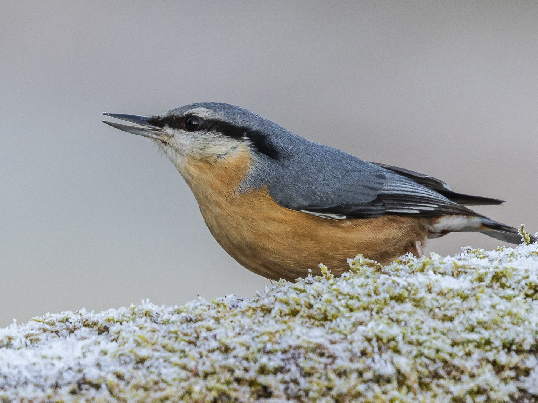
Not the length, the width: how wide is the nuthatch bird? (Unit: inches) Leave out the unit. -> 1.7
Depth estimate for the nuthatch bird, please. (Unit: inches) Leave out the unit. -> 7.2
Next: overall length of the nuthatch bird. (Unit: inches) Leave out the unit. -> 5.1
